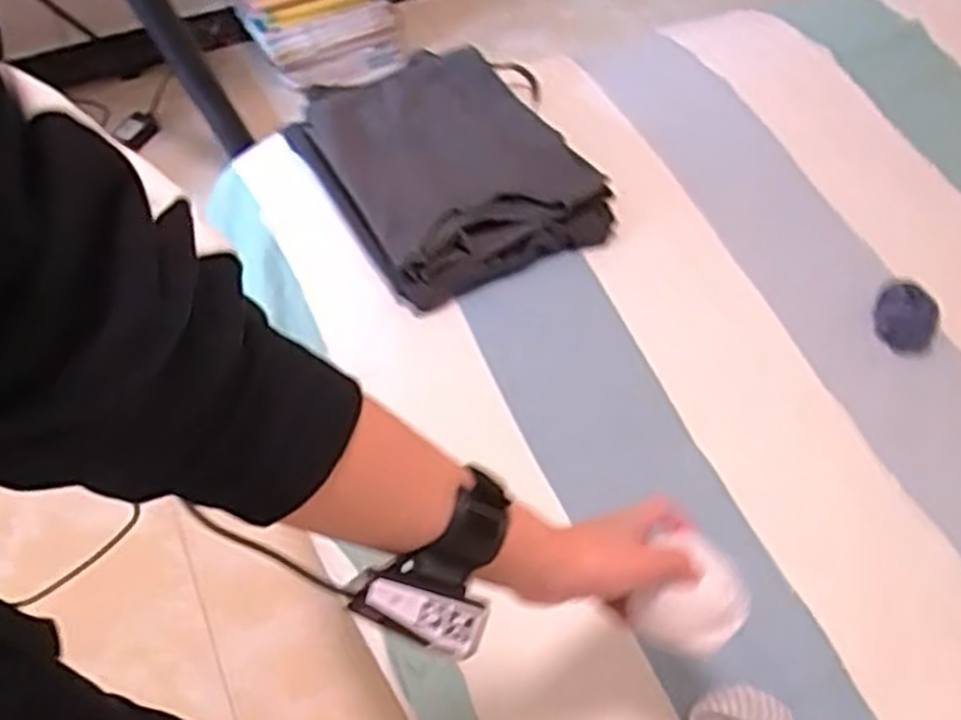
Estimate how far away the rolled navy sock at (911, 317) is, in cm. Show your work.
Endpoints: (906, 279), (906, 355)
Actual size ≈ 7.6 cm
Apparent size = 355 - 279 = 76 px
Focal length ≈ 850 px
Depth = focal length * actual size / apparent size = 850 * 7.6 / 76 = 85.0 cm
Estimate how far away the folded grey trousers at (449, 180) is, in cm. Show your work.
Endpoints: (285, 130), (613, 226)
Actual size ≈ 37.6 cm
Apparent size = sqrt((613 - 285)^2 + (226 - 130)^2) = 342 px
Depth = focal length * actual size / apparent size = 850 * 37.6 / 342 = 93.5 cm
